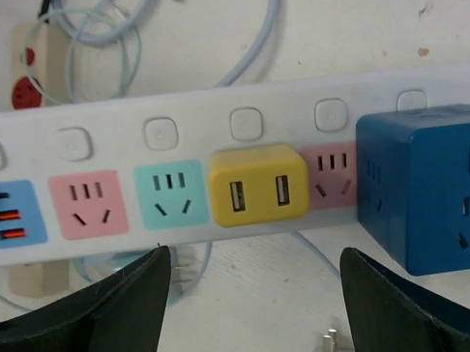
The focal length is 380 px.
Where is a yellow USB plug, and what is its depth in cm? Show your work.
Pixel: (257, 185)
Edge pixels: (209, 191), (307, 178)
Size in the image = sqrt((307 - 209)^2 + (191 - 178)^2) = 99 px
Actual size ≈ 4.1 cm
Distance from the camera = focal length * actual size / size in the image = 380 * 4.1 / 99 = 15.7 cm
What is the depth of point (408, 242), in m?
0.145
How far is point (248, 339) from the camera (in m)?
0.296
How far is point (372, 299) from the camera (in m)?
0.108
